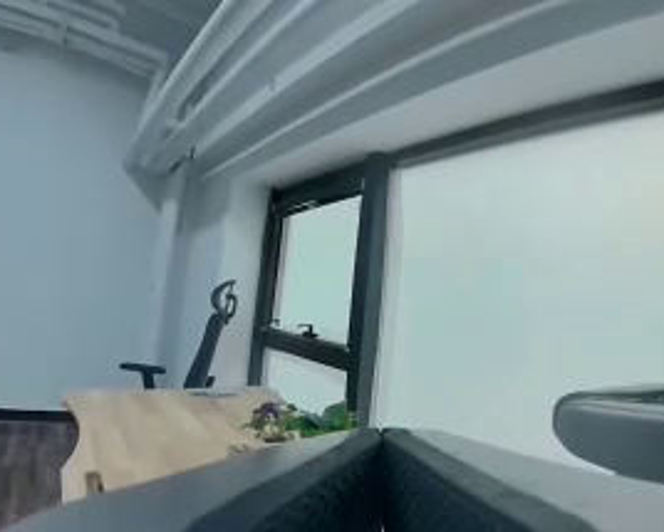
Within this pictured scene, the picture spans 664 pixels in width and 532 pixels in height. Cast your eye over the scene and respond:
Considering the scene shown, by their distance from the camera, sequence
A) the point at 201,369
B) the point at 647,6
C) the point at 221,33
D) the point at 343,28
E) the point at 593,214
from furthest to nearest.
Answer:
the point at 201,369
the point at 221,33
the point at 343,28
the point at 593,214
the point at 647,6

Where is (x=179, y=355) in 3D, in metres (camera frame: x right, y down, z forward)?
(-1.066, 0.623, 2.523)

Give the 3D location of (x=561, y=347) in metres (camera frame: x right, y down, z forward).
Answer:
(0.665, 0.247, 0.965)

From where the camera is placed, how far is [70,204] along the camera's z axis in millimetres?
2494

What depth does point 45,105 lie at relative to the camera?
2.344m

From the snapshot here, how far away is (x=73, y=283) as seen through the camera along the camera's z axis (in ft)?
8.214

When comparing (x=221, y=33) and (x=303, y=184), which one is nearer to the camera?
(x=221, y=33)

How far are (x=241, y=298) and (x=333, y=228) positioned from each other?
2.400 feet

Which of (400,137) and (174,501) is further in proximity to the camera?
(400,137)

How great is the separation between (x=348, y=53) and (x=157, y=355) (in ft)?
7.347

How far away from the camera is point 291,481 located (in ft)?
0.265

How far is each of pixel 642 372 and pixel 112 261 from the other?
10.330 feet

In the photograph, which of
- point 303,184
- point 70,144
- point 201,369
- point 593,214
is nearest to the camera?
point 593,214

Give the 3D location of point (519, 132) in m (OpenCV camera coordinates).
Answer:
(0.622, -0.451, 1.115)

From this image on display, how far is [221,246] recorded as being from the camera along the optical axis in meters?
2.142

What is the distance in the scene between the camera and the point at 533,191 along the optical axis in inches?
42.98

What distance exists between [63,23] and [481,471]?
10.436 ft

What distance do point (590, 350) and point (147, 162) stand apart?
294.0cm

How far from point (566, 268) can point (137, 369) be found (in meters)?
2.071

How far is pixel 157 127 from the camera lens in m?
2.070

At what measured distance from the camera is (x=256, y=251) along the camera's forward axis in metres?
2.258

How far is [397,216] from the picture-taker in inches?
61.26

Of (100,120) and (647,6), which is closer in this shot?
(647,6)
